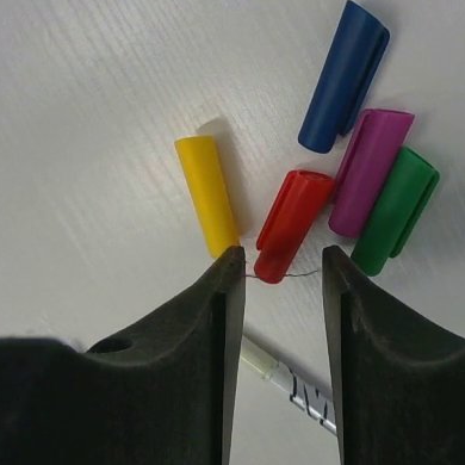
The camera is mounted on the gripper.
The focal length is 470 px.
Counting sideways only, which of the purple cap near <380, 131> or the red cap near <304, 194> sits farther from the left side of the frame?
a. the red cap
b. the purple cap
b
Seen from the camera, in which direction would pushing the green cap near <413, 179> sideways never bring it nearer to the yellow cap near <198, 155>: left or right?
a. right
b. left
a
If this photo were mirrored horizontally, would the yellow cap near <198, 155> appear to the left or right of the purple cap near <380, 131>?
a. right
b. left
a
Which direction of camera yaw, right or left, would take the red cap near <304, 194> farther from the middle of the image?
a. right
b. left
b
